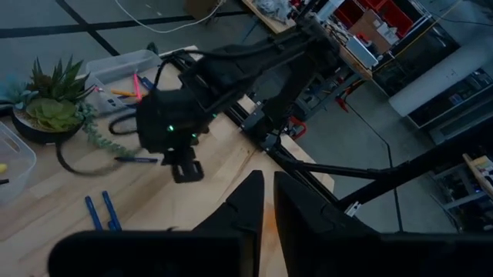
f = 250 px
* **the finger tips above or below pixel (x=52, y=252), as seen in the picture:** above
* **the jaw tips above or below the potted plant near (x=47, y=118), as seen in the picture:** below
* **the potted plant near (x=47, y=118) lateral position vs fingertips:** 32.7 centimetres left
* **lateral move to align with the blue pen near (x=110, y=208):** 25.5 centimetres left
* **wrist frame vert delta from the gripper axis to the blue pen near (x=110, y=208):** 20.7 centimetres down
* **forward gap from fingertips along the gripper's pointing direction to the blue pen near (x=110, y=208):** 27.4 centimetres
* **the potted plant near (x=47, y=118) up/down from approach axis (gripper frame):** 4.5 centimetres down
